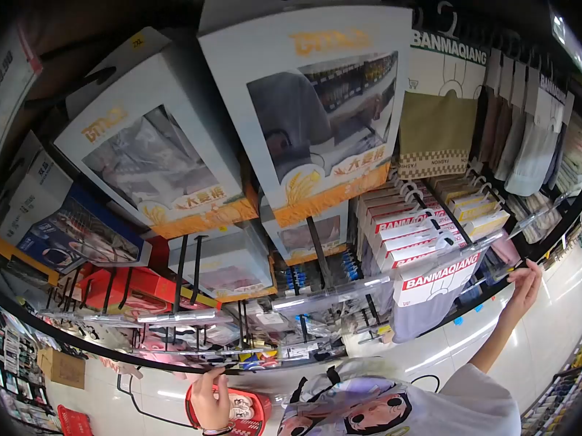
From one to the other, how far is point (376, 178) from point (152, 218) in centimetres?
24.5

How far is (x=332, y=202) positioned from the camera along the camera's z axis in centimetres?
22.6

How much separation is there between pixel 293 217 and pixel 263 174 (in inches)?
2.85

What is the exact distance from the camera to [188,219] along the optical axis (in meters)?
0.228

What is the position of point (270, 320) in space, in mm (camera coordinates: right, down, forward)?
(-61, 300, 608)

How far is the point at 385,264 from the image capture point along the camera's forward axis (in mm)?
285

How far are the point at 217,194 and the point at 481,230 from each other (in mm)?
368

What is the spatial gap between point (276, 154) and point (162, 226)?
19.1cm

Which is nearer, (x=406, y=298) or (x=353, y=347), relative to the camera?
(x=406, y=298)

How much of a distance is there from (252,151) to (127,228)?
206 millimetres

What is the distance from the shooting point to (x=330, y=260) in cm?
61.2

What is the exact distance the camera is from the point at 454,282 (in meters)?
0.246

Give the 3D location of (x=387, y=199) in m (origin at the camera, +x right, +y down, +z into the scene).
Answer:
(0.149, -0.029, 0.323)

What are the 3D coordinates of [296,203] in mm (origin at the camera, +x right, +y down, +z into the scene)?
(5, -13, 203)

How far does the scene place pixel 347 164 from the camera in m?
0.183

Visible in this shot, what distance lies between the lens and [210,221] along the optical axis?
0.235m

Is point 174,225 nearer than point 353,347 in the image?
Yes

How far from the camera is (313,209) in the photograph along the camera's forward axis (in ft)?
0.734

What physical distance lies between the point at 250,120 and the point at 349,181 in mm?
119

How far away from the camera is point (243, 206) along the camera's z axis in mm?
224
